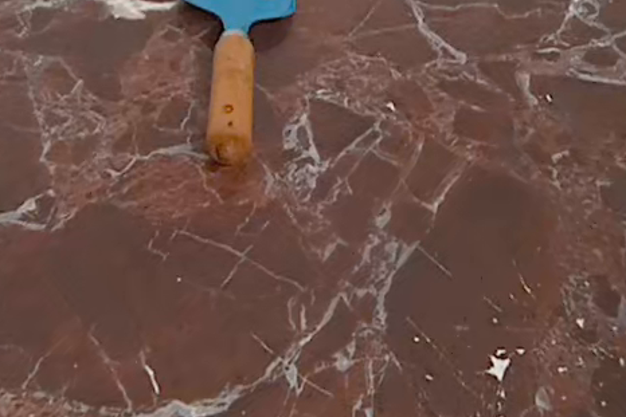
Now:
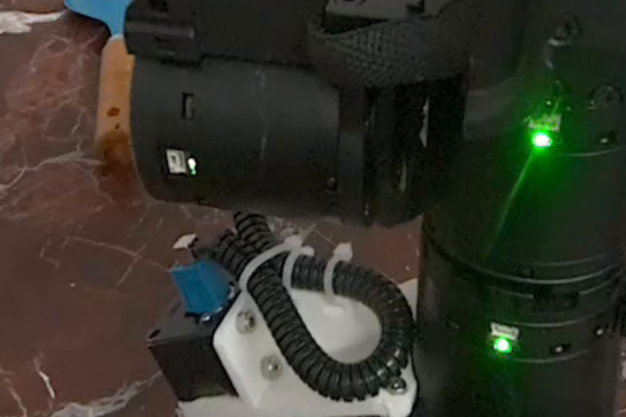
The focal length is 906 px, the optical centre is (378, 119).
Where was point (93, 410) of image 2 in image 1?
[196, 411]
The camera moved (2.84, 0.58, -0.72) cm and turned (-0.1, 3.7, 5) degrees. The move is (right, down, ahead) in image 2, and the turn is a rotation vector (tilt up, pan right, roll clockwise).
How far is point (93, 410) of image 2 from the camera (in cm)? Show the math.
In image 1: (196, 411)
Lens distortion: small, but non-square pixels can throw off triangulation
Depth ≈ 36.2 cm
